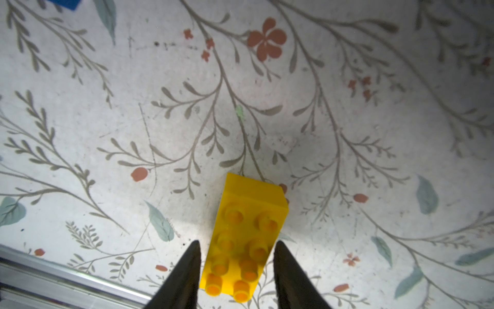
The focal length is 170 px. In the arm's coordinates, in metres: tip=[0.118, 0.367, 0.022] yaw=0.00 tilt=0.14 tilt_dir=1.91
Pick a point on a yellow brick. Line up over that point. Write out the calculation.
Yellow brick: pixel (253, 211)
Spot straight below the gripper: (240, 250)
Gap right in the picture ≈ 0.006 m
Gap up in the picture ≈ 0.028 m
Picture right, in the arm's axes = (cos(yaw), sin(yaw)) = (cos(0.00), sin(0.00)) = (1.000, 0.000)
Picture up, in the arm's axes = (-sin(yaw), cos(yaw)) = (0.000, 1.000)
Move = gap right * picture right + gap up * picture up = 0.006 * (1.000, 0.000) + 0.028 * (0.000, 1.000) = (0.006, 0.028) m
Target = tip + move = (0.118, 0.367) + (0.006, 0.028) = (0.124, 0.395) m
Length of the move = sqrt(0.006^2 + 0.028^2) = 0.029 m
Lined up already (within 0.02 m)? 0.029 >= 0.02, so no
